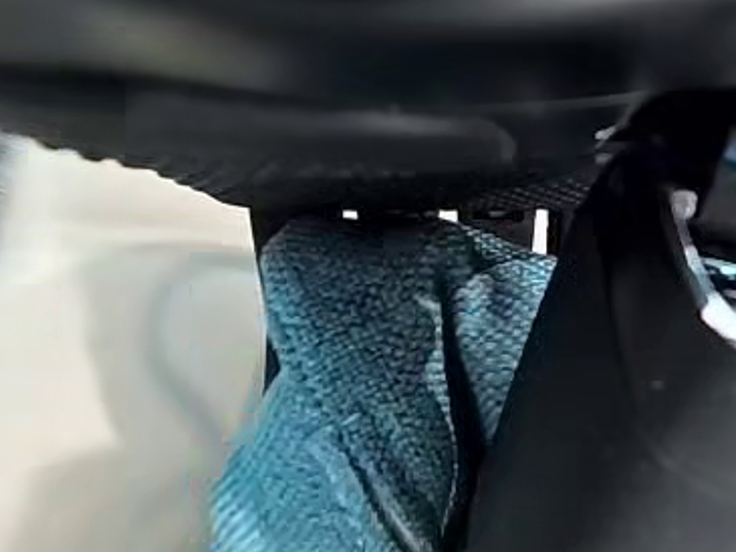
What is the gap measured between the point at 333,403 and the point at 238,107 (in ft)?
0.13

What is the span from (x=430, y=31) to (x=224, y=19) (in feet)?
0.06

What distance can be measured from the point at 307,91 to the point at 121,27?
1.5 cm

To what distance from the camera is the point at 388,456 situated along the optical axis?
0.08m

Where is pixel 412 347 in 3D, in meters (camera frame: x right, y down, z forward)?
(0.006, 0.009, 0.080)

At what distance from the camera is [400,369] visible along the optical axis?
8.0 centimetres

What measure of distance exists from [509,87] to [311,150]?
21 millimetres

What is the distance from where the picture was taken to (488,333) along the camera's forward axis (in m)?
0.08

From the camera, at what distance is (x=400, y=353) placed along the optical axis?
0.265 feet

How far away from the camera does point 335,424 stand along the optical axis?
8.2 centimetres

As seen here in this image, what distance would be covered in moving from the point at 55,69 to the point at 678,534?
0.07 m

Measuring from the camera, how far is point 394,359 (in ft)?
0.27

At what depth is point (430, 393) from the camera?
7.7cm

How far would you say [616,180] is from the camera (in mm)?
60

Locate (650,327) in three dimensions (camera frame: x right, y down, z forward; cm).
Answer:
(2.6, 0.5, 5.3)

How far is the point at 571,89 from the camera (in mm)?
50

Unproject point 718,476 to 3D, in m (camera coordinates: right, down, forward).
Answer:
(0.032, 0.019, 0.052)
